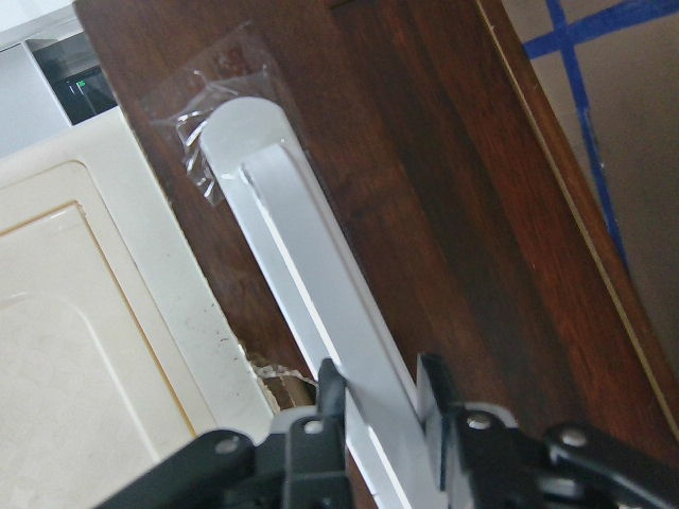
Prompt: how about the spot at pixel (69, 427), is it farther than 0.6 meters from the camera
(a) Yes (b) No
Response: b

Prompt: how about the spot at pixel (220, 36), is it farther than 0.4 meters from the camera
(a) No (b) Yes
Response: a

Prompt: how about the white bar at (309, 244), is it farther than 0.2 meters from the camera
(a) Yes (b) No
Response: b

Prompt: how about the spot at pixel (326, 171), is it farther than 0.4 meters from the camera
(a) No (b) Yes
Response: a

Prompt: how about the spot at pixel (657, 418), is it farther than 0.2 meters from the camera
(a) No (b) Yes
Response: b

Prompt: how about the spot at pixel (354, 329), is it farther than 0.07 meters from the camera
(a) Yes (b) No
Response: a

